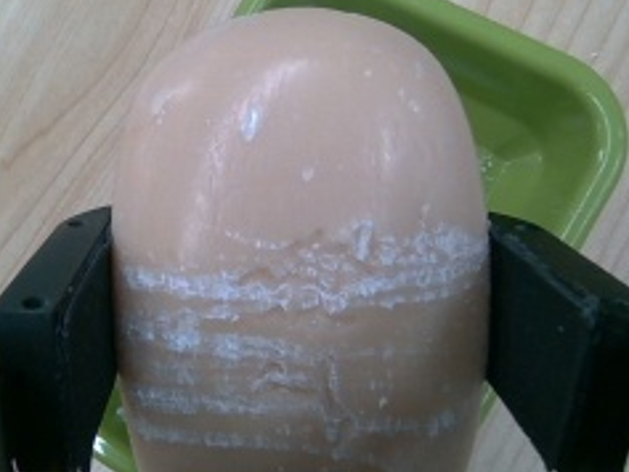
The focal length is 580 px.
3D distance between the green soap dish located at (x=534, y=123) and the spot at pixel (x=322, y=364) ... 0.100 m
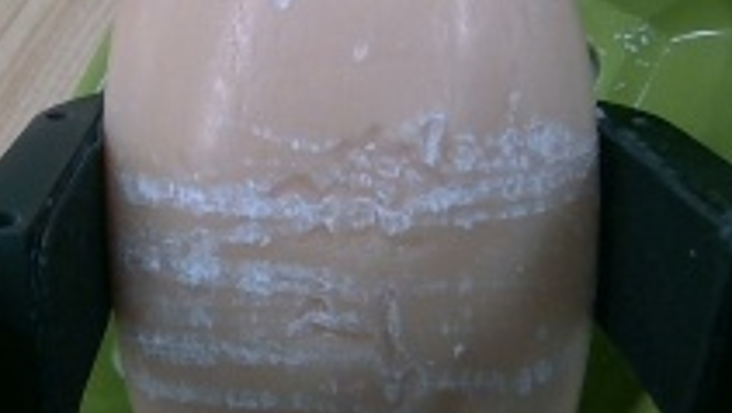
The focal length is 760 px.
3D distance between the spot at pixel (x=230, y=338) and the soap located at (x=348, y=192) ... 0.018 m
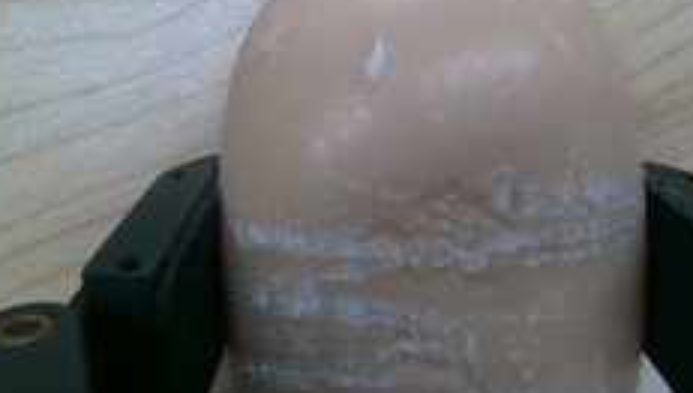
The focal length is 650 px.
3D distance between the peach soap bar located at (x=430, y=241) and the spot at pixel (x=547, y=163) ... 0.015 m
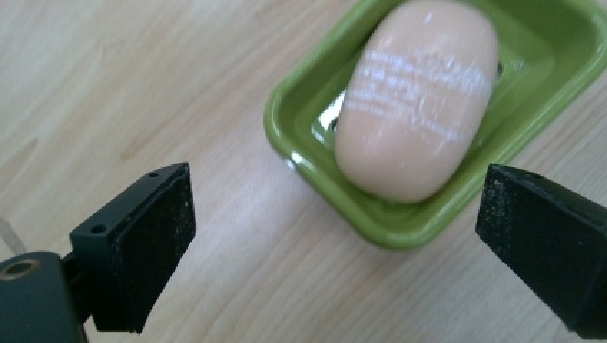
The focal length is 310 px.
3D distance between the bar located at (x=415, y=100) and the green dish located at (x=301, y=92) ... 0.053 m
